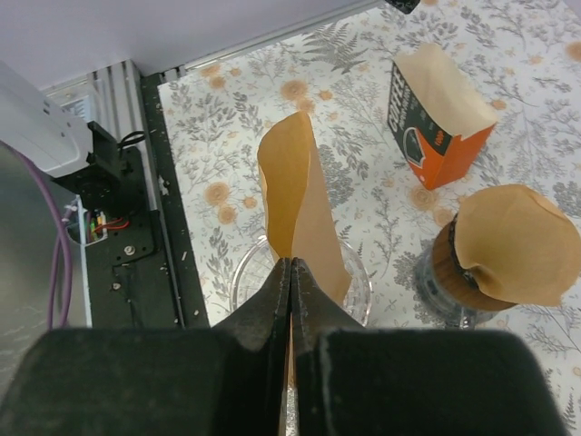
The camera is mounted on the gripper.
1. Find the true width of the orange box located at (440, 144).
About 0.155 meters.
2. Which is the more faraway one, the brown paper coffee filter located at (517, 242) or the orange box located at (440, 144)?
The orange box.
